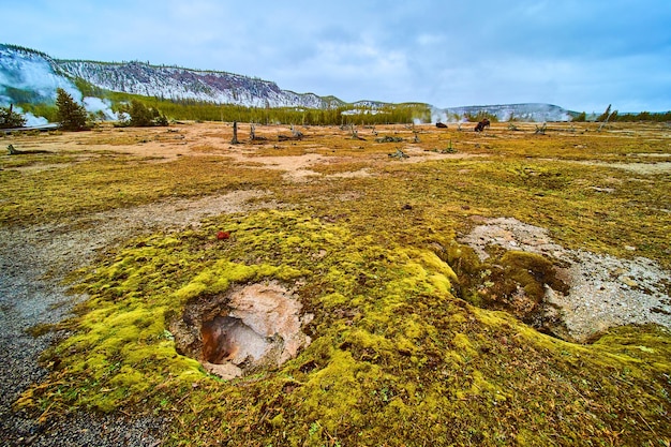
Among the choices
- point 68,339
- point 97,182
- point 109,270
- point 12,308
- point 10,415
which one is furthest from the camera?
point 97,182

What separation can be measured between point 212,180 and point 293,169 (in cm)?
491

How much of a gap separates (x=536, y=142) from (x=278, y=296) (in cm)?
3606

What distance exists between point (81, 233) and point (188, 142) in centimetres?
2872

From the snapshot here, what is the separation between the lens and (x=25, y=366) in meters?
3.15

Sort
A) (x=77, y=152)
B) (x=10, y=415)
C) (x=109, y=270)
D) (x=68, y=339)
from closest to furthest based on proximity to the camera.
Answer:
(x=10, y=415)
(x=68, y=339)
(x=109, y=270)
(x=77, y=152)

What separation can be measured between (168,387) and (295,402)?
1410mm

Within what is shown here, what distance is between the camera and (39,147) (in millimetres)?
24922

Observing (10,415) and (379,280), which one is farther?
(379,280)

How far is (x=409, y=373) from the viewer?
302 centimetres

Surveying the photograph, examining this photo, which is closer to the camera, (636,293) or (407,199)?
(636,293)

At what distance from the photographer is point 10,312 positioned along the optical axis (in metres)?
4.18

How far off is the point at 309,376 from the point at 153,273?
3878 mm

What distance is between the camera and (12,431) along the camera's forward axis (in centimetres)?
246

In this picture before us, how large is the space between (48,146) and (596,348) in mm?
39623

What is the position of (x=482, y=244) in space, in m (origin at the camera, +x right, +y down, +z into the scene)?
(3.60, 0.52, 6.59)

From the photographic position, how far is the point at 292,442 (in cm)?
237

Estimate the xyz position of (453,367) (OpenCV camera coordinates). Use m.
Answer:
(1.36, 1.65, 3.10)

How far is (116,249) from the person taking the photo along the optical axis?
246 inches

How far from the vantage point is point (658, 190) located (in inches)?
425

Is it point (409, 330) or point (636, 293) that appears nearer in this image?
point (409, 330)

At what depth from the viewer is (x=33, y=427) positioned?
2.51 metres

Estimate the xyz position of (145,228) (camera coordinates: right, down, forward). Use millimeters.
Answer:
(-5225, 147, 7402)
